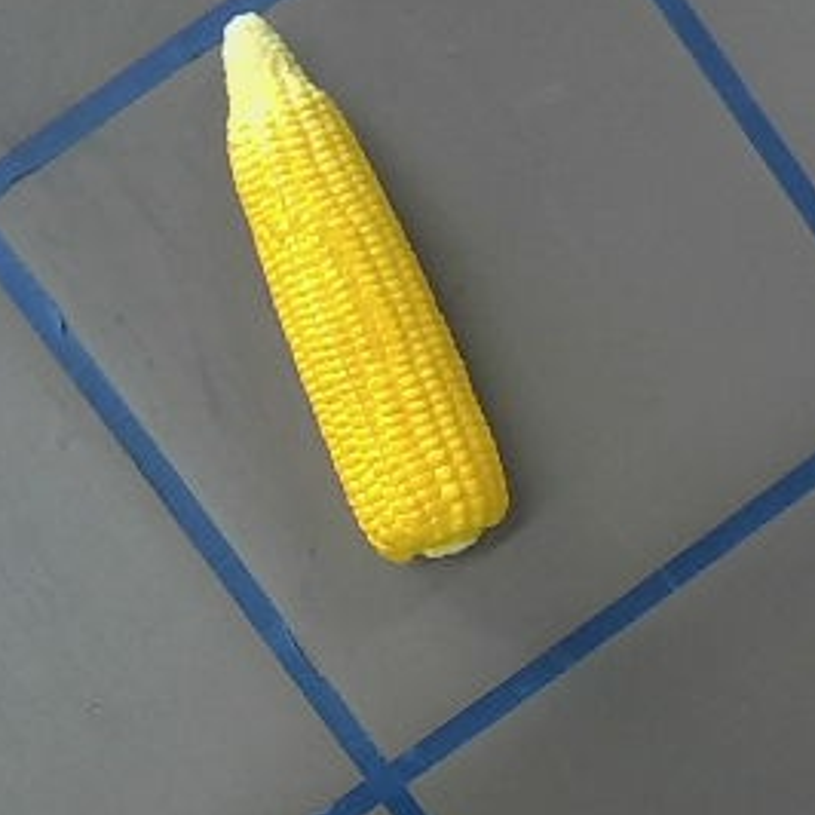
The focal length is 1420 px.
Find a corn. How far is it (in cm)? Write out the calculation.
Position in the image: (381, 363)
Opposite edges: (245, 16), (451, 551)
Size in pixels = √((451 − 245)² + (551 − 16)²) = 573 px
Physical size ≈ 18.3 cm
Depth = focal length × physical size / size in pixels = 1420 × 18.3 / 573 = 45.4 cm
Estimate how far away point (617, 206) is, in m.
0.487
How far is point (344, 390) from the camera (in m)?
0.441
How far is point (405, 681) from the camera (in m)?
0.487
